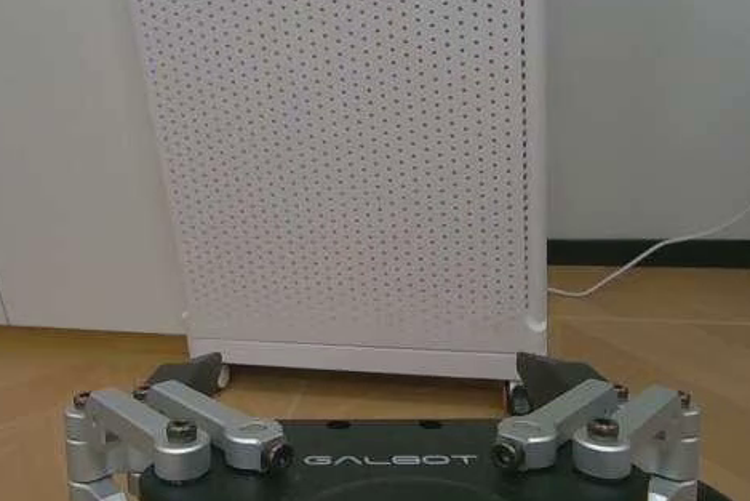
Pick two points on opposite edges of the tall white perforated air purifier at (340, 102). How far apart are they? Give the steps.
Physical span ~ 53.8 cm
Edges: (151, 104), (541, 101)
Span in pixels = sqrt((541 - 151)**2 + (104 - 101)**2) = 390 px
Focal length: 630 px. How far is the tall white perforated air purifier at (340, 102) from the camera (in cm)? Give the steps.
Depth = focal length * physical span / span in pixels = 630 * 53.8 / 390 = 86.9 cm
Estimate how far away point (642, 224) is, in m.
1.306
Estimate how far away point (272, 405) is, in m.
1.011
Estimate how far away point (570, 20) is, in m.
1.214
